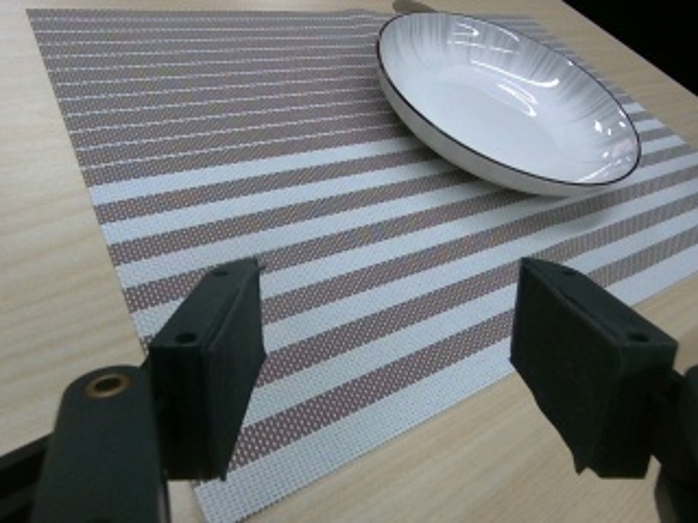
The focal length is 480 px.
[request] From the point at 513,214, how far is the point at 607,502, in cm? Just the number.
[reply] 15.3
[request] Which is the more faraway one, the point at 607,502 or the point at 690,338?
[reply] point at 690,338
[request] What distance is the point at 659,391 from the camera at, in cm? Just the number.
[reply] 6.9
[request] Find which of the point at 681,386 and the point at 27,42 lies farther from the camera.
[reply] point at 27,42
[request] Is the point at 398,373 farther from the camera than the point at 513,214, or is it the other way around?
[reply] point at 513,214
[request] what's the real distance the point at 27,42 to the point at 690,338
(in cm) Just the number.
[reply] 39.2
